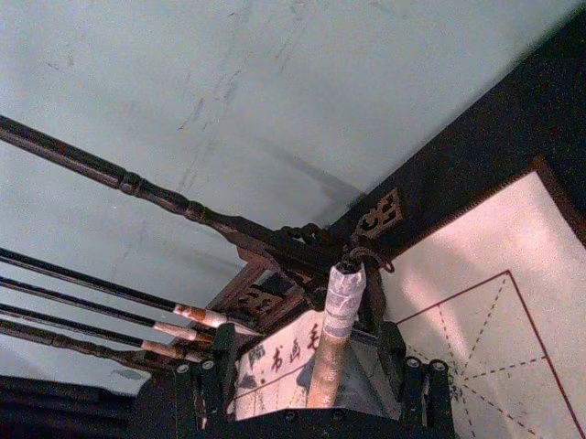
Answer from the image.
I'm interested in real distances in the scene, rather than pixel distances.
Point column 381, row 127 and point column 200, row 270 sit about 0.309 metres from each other.
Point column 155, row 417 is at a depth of 0.694 metres.
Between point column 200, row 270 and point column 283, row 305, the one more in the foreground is point column 283, row 305.
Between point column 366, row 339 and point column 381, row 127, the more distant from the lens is point column 381, row 127.
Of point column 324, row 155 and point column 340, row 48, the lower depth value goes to point column 340, row 48.
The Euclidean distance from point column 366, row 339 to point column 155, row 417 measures 0.638 metres.
